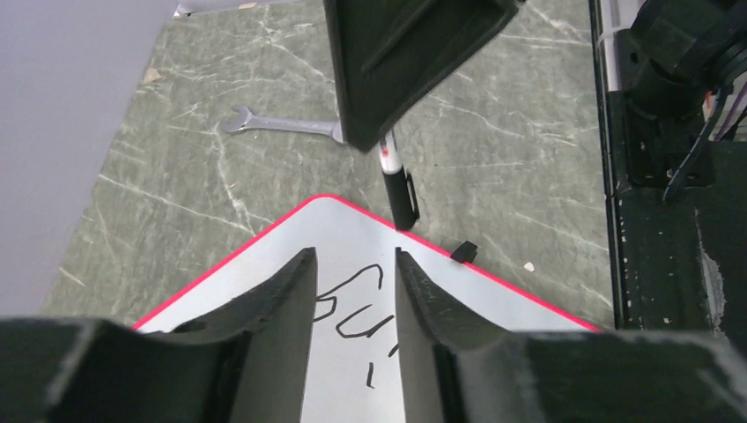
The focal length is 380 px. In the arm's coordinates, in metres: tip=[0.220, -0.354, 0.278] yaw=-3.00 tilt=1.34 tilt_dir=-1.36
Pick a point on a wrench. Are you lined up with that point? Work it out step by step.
Wrench: at (282, 126)
Where the gripper would land, going straight down: (438, 340)
Offset right in the picture ≈ -0.195 m
Offset up in the picture ≈ 0.285 m
Picture right, in the arm's axes = (cos(yaw), sin(yaw)) = (cos(-3.00), sin(-3.00)) = (-0.990, -0.141)
Picture up, in the arm's axes = (-sin(yaw), cos(yaw)) = (0.141, -0.990)
Move = offset right × picture right + offset up × picture up = -0.195 × (-0.990, -0.141) + 0.285 × (0.141, -0.990) = (0.233, -0.255) m
Goal = tip + move = (0.220, -0.354) + (0.233, -0.255) = (0.453, -0.609) m
Distance to move = √(0.233² + (-0.255)²) = 0.345 m
Lined up (within 0.02 m)? 0.345 ≥ 0.02, so no
